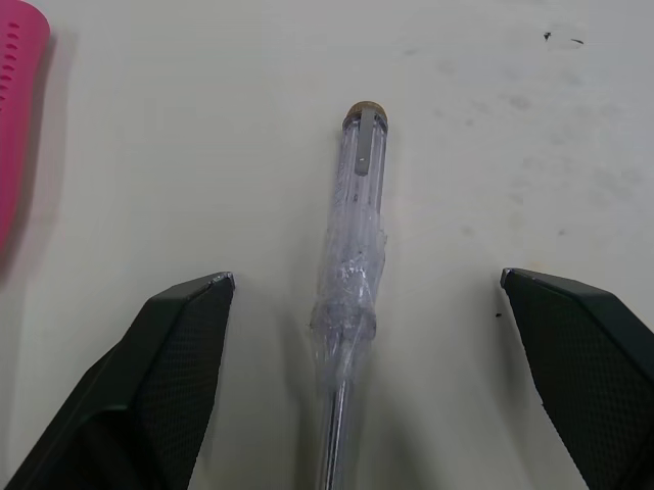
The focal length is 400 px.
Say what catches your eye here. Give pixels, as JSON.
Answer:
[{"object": "clear-handled screwdriver", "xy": [353, 256]}]

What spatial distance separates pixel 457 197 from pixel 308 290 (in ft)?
0.168

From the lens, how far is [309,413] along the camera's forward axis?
0.091 metres

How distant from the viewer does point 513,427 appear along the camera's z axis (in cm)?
9.1

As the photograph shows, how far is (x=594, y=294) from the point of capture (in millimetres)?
73

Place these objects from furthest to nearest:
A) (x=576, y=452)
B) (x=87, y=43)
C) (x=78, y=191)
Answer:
(x=87, y=43) → (x=78, y=191) → (x=576, y=452)

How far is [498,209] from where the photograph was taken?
0.380 feet

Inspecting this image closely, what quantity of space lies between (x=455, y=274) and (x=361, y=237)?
3.0 centimetres

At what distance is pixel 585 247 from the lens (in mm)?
112

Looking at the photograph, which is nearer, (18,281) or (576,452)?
(576,452)

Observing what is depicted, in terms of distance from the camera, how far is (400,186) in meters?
0.118

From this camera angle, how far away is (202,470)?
8.6 cm

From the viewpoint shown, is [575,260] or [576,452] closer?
[576,452]

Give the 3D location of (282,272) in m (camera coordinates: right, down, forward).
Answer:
(-0.012, 0.007, 0.105)

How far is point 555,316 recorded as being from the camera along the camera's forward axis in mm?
78

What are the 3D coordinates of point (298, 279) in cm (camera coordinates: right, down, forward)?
(-0.8, 0.9, 10.5)

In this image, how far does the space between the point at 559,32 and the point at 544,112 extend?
47 mm

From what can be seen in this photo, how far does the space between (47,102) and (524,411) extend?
168 mm
